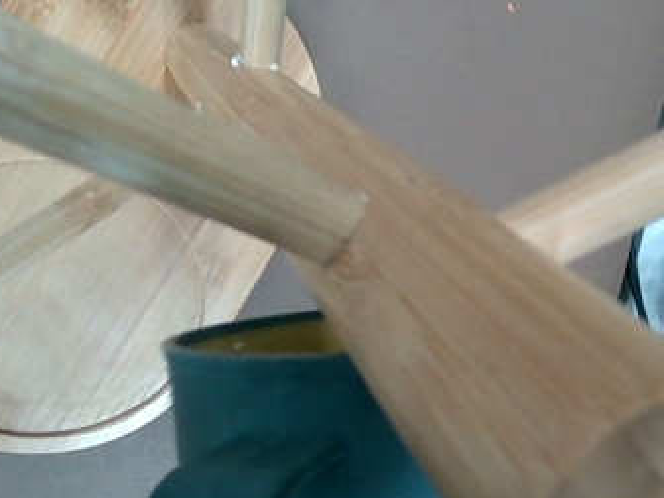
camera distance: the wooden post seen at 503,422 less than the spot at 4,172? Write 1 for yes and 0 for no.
1
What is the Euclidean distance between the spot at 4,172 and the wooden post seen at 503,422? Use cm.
My estimate is 28.5 cm.
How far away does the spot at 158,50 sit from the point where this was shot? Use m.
Looks like 0.303 m.
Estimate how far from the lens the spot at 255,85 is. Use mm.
182 mm.
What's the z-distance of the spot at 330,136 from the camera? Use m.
Looks like 0.124 m.
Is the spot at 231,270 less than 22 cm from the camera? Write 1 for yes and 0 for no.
0
